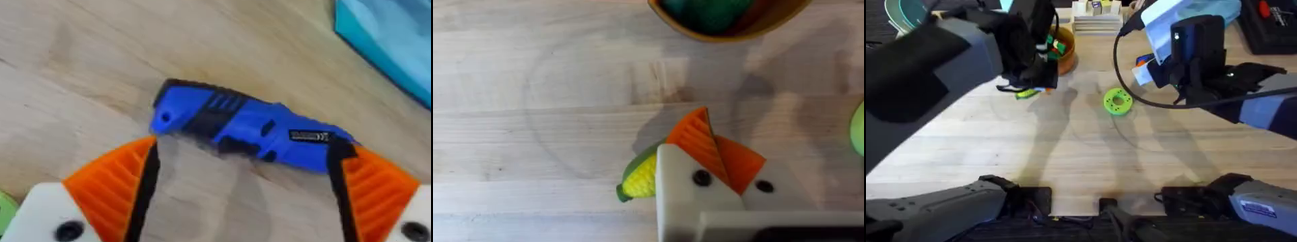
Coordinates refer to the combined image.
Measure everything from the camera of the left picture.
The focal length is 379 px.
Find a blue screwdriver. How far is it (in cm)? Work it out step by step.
Pixel: (252, 137)
Endpoints: (246, 155), (261, 100)
Apparent size = sqrt((261 - 246)^2 + (155 - 100)^2) = 57 px
Actual size ≈ 4.6 cm
Distance from the camera = focal length * actual size / apparent size = 379 * 4.6 / 57 = 30.6 cm
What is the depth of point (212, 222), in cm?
30.4
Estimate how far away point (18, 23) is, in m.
0.264
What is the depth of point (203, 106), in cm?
28.0
